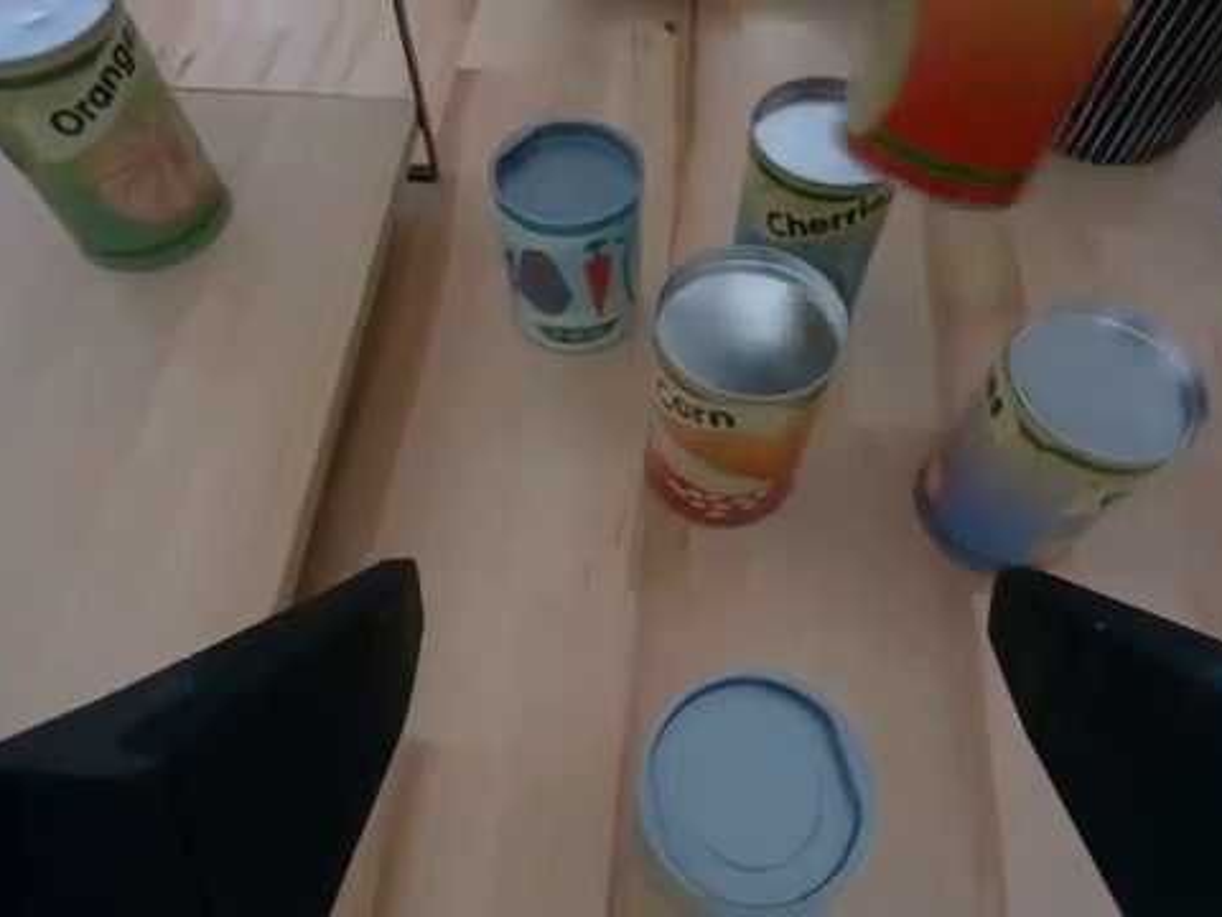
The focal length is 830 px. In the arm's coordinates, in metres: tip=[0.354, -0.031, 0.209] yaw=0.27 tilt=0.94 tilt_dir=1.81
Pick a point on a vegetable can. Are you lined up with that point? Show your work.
Vegetable can: at (568, 230)
Where the gripper would land if lowered straight down: (673, 821)
Gap right in the picture ≈ -0.040 m
Gap up in the picture ≈ 0.220 m
Picture right, in the arm's axes = (cos(yaw), sin(yaw)) = (cos(0.27), sin(0.27)) = (0.964, 0.267)
Picture up, in the arm's axes = (-sin(yaw), cos(yaw)) = (-0.267, 0.964)
Move = gap right × picture right + gap up × picture up = -0.040 × (0.964, 0.267) + 0.220 × (-0.267, 0.964) = (-0.097, 0.201) m
New position = tip + move = (0.354, -0.031) + (-0.097, 0.201) = (0.257, 0.170) m
Length of the move = √((-0.097)² + 0.201²) = 0.223 m
Lined up (within 0.02 m)? 0.223 ≥ 0.02, so no
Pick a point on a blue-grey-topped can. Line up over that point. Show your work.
Blue-grey-topped can: at (752, 780)
Where the gripper would land if lowered straight down: (673, 821)
Gap right in the picture ≈ 0.022 m
Gap up in the picture ≈ 0.012 m
Picture right, in the arm's axes = (cos(yaw), sin(yaw)) = (cos(0.27), sin(0.27)) = (0.964, 0.267)
Picture up, in the arm's axes = (-sin(yaw), cos(yaw)) = (-0.267, 0.964)
Move = gap right × picture right + gap up × picture up = 0.022 × (0.964, 0.267) + 0.012 × (-0.267, 0.964) = (0.018, 0.017) m
New position = tip + move = (0.354, -0.031) + (0.018, 0.017) = (0.372, -0.014) m
Length of the move = √(0.018² + 0.017²) = 0.025 m
Already lined up (within 0.02 m)? 0.025 ≥ 0.02, so no
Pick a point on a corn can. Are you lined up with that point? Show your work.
Corn can: at (749, 383)
Where the gripper would land if lowered straight down: (673, 821)
Gap right in the picture ≈ 0.027 m
Gap up in the picture ≈ 0.134 m
Picture right, in the arm's axes = (cos(yaw), sin(yaw)) = (cos(0.27), sin(0.27)) = (0.964, 0.267)
Picture up, in the arm's axes = (-sin(yaw), cos(yaw)) = (-0.267, 0.964)
Move = gap right × picture right + gap up × picture up = 0.027 × (0.964, 0.267) + 0.134 × (-0.267, 0.964) = (-0.010, 0.136) m
New position = tip + move = (0.354, -0.031) + (-0.010, 0.136) = (0.344, 0.105) m
Length of the move = √((-0.010)² + 0.136²) = 0.136 m
Lined up (within 0.02 m)? 0.136 ≥ 0.02, so no
